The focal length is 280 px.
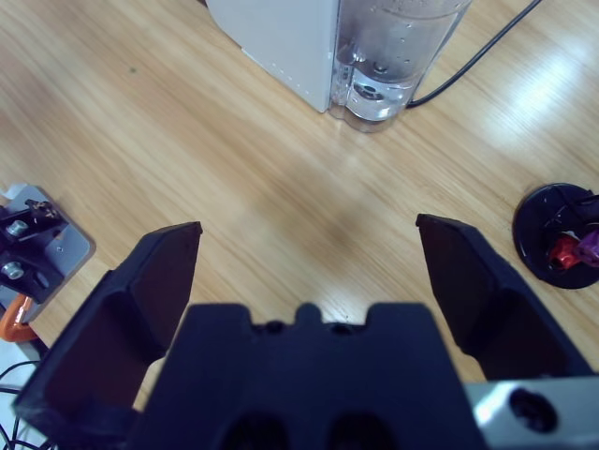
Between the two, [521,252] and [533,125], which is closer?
[521,252]

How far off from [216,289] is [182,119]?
19.4 centimetres

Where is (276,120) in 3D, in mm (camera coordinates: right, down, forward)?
(-34, -132, 312)

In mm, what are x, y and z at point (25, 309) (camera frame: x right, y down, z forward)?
(-289, 74, 276)

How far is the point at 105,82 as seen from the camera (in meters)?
0.321

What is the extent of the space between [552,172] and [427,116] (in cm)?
14.9

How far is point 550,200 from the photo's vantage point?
0.931 feet

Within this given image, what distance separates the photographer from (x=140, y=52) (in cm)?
32.6

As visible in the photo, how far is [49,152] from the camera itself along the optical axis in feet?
1.017

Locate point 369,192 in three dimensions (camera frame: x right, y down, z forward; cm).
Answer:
(6.7, -4.9, 30.0)

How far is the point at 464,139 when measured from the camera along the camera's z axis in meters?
0.306

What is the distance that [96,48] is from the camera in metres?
0.328

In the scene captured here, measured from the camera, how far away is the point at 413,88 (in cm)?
25.0

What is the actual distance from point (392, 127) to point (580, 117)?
8.62 inches

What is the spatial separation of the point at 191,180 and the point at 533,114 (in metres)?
0.389

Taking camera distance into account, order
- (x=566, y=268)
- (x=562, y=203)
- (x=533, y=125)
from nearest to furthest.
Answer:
(x=566, y=268) < (x=562, y=203) < (x=533, y=125)

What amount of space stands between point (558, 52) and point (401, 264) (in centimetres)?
32.4

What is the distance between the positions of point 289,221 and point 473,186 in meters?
0.201

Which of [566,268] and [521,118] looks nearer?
[566,268]

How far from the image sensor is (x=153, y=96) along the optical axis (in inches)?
12.51

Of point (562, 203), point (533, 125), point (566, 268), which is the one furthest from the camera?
point (533, 125)

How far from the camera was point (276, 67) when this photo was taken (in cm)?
29.7

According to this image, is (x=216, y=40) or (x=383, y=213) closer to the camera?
(x=383, y=213)
